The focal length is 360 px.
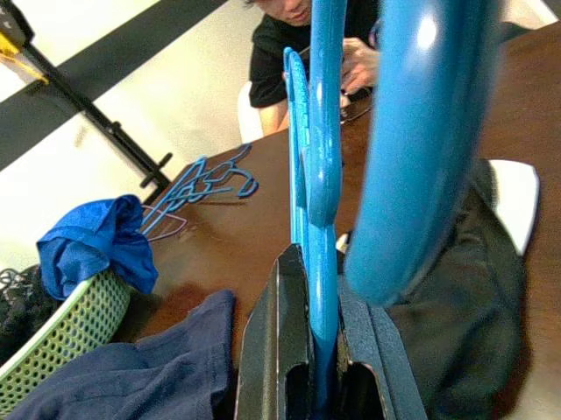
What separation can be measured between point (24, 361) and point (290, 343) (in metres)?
0.445

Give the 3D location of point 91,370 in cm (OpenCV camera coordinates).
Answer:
(-17.4, 15.5, 32.6)

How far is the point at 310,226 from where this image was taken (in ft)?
0.233

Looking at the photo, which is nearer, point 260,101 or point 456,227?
point 456,227

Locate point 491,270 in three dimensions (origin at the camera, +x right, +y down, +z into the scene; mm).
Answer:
(126, 40, 208)

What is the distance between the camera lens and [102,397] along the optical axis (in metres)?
0.294

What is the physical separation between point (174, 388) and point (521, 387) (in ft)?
0.772

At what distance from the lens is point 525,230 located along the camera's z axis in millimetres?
232

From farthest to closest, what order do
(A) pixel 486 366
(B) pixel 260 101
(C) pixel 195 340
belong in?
(B) pixel 260 101, (C) pixel 195 340, (A) pixel 486 366

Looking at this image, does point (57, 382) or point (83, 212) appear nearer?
point (57, 382)

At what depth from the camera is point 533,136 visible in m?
0.292

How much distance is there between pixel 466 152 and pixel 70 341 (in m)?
0.495

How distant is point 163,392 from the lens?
27.4cm

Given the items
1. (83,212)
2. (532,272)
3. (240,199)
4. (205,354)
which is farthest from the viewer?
(240,199)

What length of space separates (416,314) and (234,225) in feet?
1.155

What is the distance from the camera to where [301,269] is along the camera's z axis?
84 millimetres

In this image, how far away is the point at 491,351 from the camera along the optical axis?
18.0 cm

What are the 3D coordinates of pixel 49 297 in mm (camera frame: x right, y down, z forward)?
(-317, 131, 485)

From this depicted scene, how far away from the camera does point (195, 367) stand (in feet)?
0.960

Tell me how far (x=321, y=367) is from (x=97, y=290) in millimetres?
471

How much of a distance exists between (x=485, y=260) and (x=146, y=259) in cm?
43.2

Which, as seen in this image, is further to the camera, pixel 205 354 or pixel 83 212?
pixel 83 212

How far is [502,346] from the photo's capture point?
181 mm
